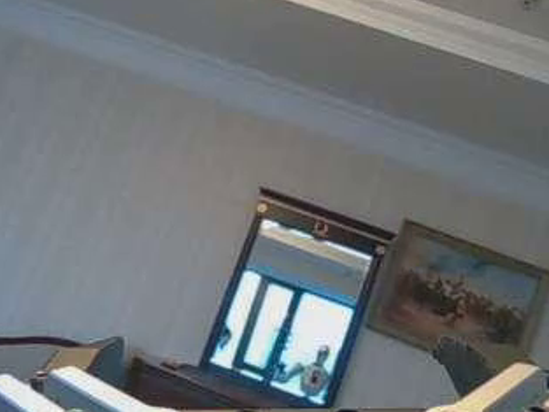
For this image, determine the depth of pixel 270,30.
Answer: Around 10.9 ft.
Is the camera closer to pixel 539,0 than to pixel 13,281? Answer yes or no.
Answer: Yes.
What's the z-distance of pixel 234,269 from the camera?
Answer: Around 12.1 ft.
In this picture, how far from the camera is pixel 258,206?
Answer: Around 12.3 ft.
Check which of pixel 467,83 and pixel 270,153 is farther from the camera.
Answer: Pixel 270,153.
How far does pixel 13,281 sit from pixel 539,0?
Answer: Around 9.4 ft.
